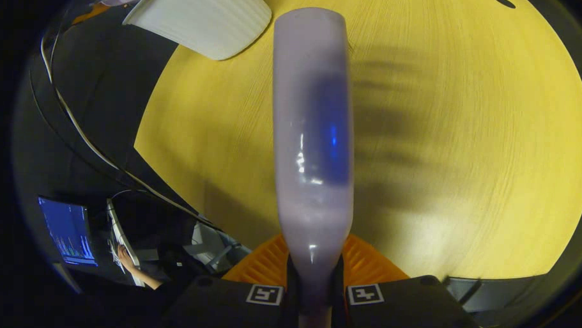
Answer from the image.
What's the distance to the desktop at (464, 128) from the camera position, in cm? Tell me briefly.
Around 15.4cm.

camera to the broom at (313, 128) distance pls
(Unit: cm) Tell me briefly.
I'd estimate 8.6cm.

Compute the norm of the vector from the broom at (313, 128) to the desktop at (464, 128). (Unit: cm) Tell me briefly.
About 18.4cm, straight-line.

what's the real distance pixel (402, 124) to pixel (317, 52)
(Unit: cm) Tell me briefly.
~15.3cm

